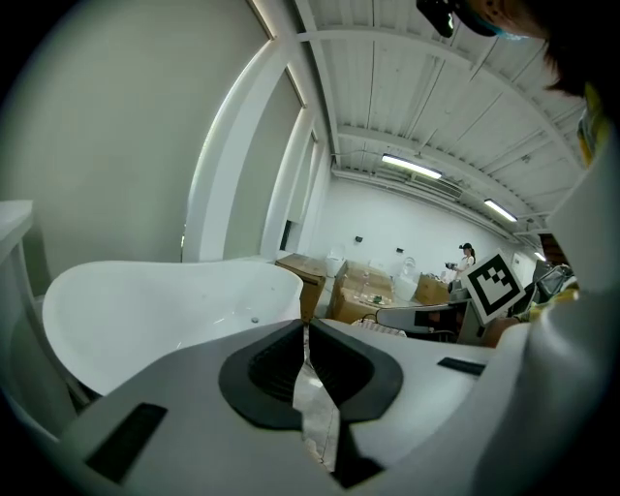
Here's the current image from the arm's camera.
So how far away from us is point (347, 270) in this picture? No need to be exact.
About 145 centimetres
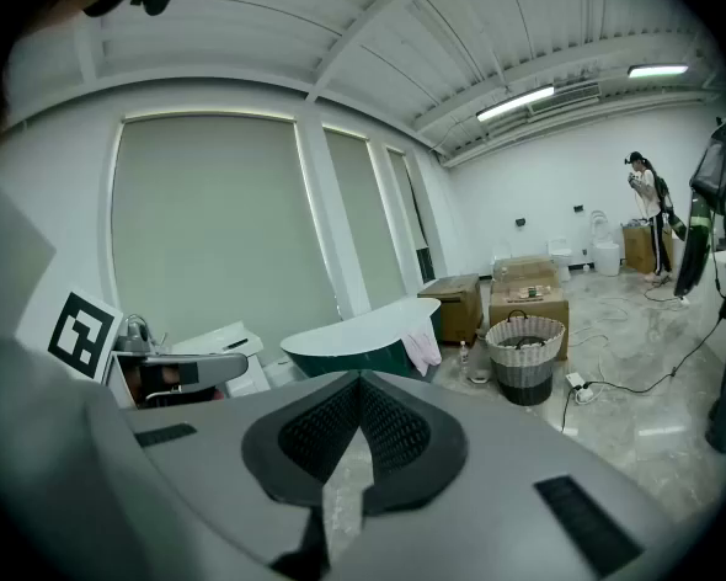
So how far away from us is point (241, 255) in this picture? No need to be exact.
About 115 centimetres
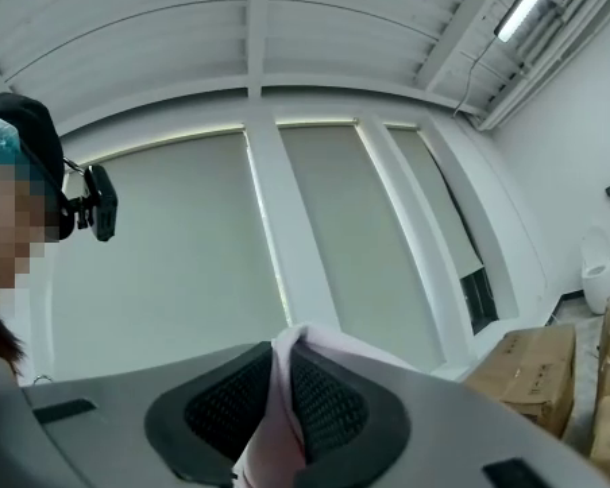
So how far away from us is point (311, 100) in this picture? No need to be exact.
About 145 centimetres
